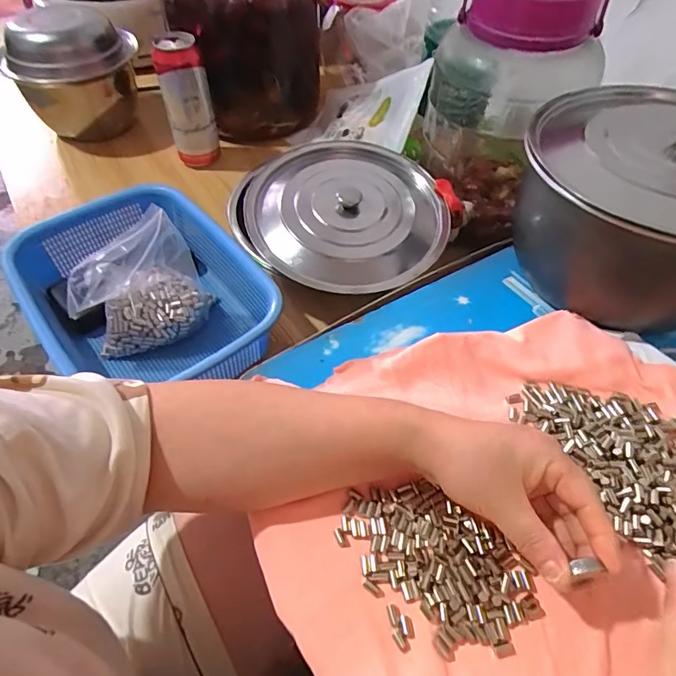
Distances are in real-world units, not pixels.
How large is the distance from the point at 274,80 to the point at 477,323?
1.618 ft

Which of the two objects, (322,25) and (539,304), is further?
(322,25)

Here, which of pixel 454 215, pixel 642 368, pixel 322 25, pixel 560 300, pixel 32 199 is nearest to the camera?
pixel 642 368

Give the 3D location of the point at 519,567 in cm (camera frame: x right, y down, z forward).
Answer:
(11.7, 14.9, 30.8)

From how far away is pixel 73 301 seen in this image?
1.491ft

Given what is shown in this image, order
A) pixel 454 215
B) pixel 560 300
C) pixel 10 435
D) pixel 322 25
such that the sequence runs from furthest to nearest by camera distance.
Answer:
pixel 322 25 > pixel 454 215 > pixel 560 300 > pixel 10 435

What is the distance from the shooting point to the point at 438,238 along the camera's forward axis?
53.1cm

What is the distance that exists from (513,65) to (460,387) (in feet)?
1.103

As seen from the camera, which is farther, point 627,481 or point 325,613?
point 627,481

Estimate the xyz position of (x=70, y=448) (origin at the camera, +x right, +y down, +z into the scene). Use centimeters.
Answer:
(-14.8, 6.1, 26.2)

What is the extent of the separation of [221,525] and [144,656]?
12.0cm

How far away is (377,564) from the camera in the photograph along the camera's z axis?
12.16 inches

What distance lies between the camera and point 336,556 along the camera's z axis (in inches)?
12.33

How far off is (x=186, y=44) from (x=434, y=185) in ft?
1.241

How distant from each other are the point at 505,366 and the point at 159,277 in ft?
1.155

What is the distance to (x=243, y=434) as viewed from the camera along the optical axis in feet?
0.998

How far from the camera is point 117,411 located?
0.299m

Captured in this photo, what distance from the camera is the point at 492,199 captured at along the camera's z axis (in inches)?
23.94

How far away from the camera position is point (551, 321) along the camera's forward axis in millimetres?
422

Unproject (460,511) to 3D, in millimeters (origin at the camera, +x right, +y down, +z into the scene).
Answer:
(84, 119, 325)

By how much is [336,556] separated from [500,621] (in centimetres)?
10.6

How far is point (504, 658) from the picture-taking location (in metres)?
0.281

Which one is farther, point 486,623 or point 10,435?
point 486,623
